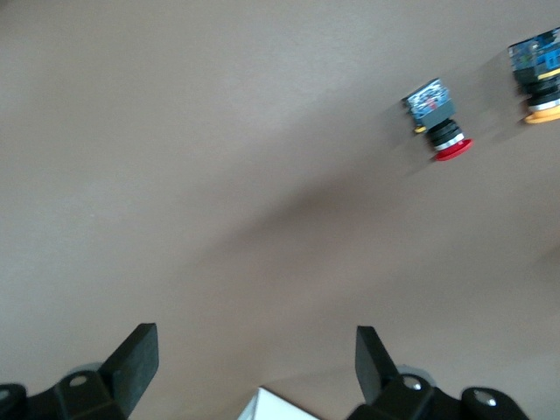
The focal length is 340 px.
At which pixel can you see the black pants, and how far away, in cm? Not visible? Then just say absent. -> absent
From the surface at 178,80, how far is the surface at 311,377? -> approximately 42.4 centimetres
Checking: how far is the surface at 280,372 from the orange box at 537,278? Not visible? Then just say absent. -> absent
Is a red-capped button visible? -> yes
